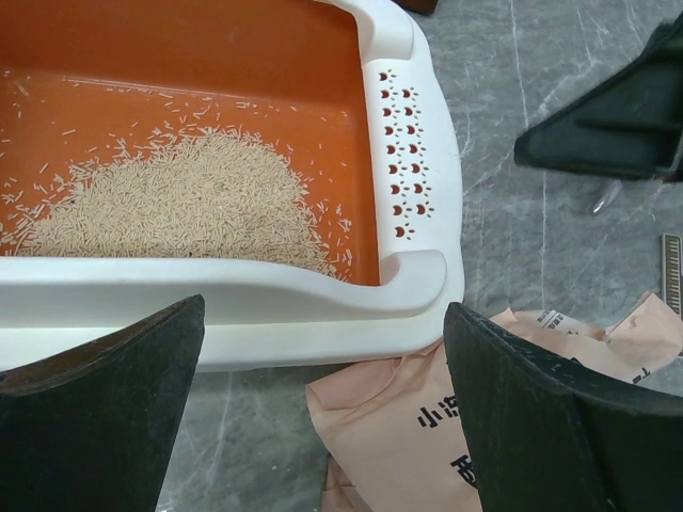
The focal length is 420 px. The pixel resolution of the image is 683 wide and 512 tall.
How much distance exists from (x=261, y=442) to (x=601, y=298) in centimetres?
37.4

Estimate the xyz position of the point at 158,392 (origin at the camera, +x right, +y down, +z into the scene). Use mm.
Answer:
(-49, 36, 112)

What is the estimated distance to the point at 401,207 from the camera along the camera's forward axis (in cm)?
28.4

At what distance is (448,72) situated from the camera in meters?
0.484

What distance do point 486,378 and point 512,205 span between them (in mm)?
386

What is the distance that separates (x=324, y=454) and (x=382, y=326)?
5.64 inches

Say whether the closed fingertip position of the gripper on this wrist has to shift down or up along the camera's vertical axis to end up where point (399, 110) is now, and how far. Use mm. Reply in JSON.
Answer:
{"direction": "up", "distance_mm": 128}

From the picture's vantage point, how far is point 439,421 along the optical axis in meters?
0.229

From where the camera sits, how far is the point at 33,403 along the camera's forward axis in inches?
2.63

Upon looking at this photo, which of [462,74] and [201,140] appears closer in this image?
[201,140]

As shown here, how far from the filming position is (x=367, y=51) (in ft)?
1.056

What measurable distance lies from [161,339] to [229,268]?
0.086 meters

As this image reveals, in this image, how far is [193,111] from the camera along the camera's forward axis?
1.238 feet

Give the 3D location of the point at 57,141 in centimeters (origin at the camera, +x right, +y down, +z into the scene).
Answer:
(-23.2, -9.6, 33.9)

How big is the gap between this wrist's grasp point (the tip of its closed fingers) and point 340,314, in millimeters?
87

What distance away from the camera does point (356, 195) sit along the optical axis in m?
0.392

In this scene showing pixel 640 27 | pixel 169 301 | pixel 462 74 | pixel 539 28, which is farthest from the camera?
pixel 640 27

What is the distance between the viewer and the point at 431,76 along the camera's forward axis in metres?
0.326

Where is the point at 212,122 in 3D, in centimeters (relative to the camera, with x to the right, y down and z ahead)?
(-11.6, -12.4, 37.8)

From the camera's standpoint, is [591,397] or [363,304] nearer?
[591,397]

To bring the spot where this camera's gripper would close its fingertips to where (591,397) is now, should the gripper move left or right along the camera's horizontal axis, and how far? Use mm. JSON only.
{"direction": "right", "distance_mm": 46}

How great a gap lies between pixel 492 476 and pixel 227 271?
0.140 m

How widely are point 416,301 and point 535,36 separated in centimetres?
48.5

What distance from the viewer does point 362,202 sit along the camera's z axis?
384 millimetres

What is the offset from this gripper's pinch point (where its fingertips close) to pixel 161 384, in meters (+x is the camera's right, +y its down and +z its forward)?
(-0.043, 0.017, -0.035)

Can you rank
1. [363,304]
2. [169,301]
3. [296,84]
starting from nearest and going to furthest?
[169,301] → [363,304] → [296,84]

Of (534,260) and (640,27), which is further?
(640,27)
